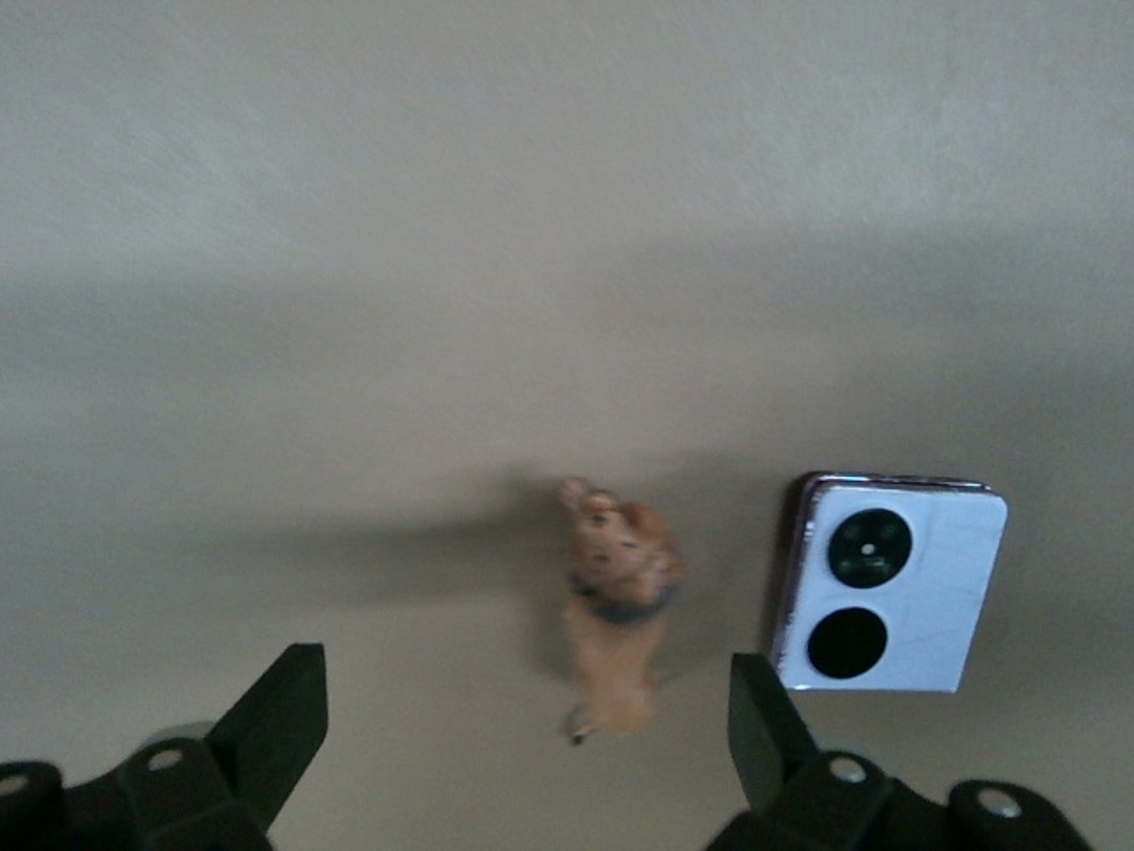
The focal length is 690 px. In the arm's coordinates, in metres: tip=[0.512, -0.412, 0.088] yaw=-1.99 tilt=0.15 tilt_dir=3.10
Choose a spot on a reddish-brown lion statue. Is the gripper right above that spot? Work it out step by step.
Reddish-brown lion statue: pixel (617, 610)
Going straight down, the gripper lands at: (530, 544)
Gap right in the picture: about 0.025 m
Gap up in the picture: about 0.006 m, ignoring height (the point only appears below the landing spot because of the viewpoint)
Picture right, in the arm's axes = (cos(yaw), sin(yaw)) = (cos(-1.99), sin(-1.99)) = (-0.407, -0.913)
Picture up, in the arm's axes = (-sin(yaw), cos(yaw)) = (0.913, -0.407)
Move = gap right * picture right + gap up * picture up = 0.025 * (-0.407, -0.913) + 0.006 * (0.913, -0.407) = (-0.005, -0.025) m
Target = tip + move = (0.512, -0.412) + (-0.005, -0.025) = (0.507, -0.437) m
Length of the move = sqrt((-0.005)^2 + (-0.025)^2) = 0.025 m
Lined up (within 0.02 m)? 0.025 >= 0.02, so no
